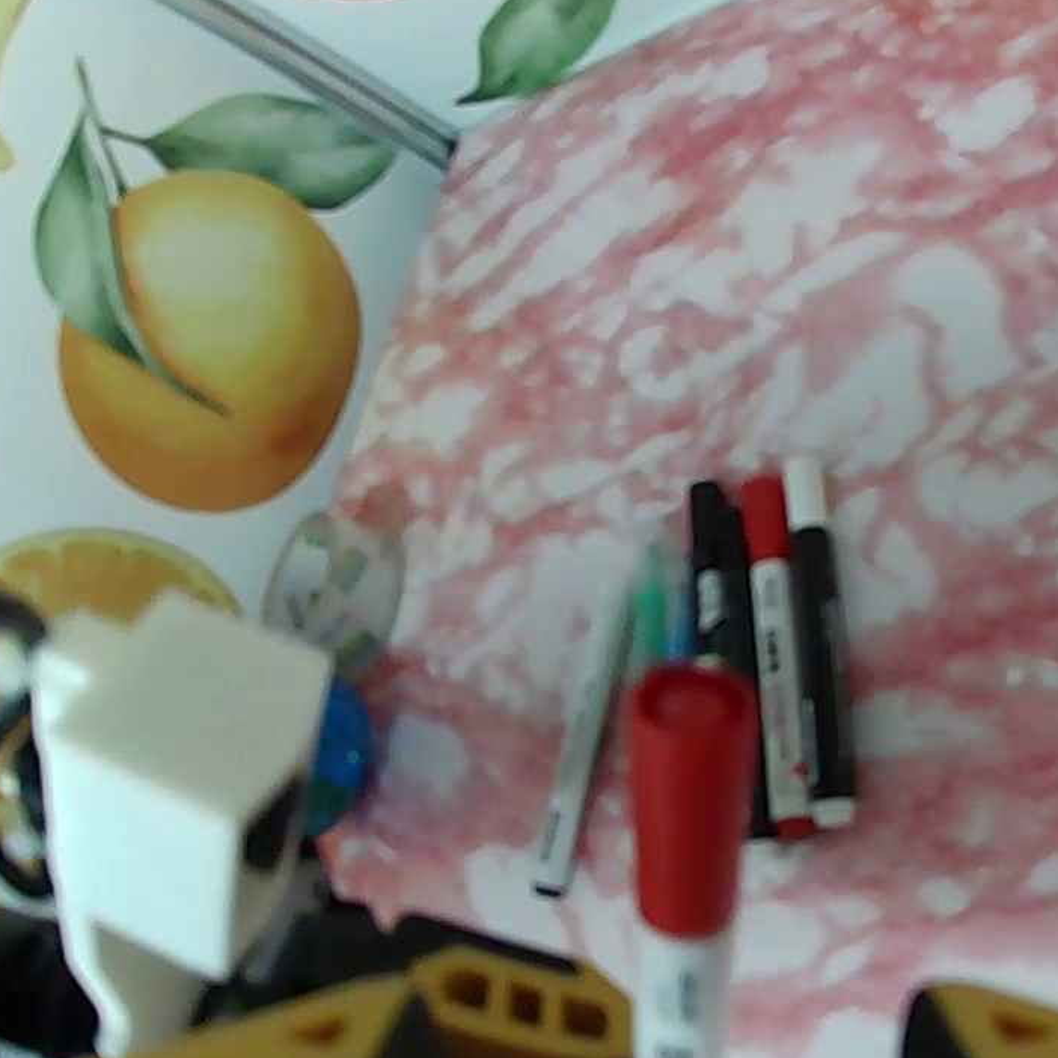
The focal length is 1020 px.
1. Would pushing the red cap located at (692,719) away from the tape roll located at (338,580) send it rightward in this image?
yes
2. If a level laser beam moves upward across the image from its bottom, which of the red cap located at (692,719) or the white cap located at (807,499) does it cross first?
the red cap
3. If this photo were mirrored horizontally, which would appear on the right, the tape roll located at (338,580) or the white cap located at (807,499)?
the tape roll
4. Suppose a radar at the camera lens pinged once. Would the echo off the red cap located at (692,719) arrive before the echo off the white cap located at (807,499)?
yes
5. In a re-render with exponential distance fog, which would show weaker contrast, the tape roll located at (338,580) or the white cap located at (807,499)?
the tape roll
